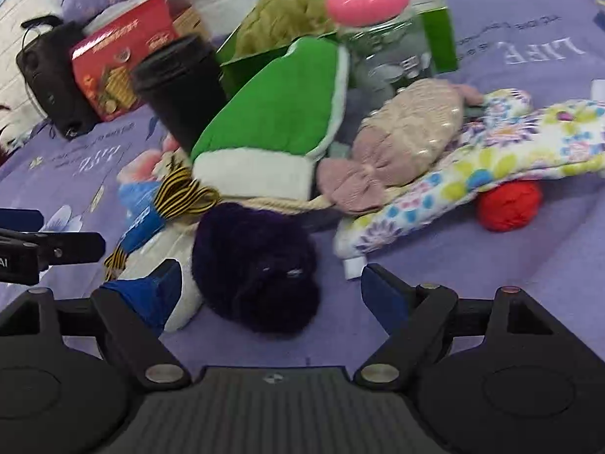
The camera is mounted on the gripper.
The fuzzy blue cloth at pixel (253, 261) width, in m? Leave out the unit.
0.071
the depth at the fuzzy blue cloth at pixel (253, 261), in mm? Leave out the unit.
186
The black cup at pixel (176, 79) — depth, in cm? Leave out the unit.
30.4
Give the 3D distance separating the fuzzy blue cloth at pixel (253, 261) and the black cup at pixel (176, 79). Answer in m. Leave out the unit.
0.189
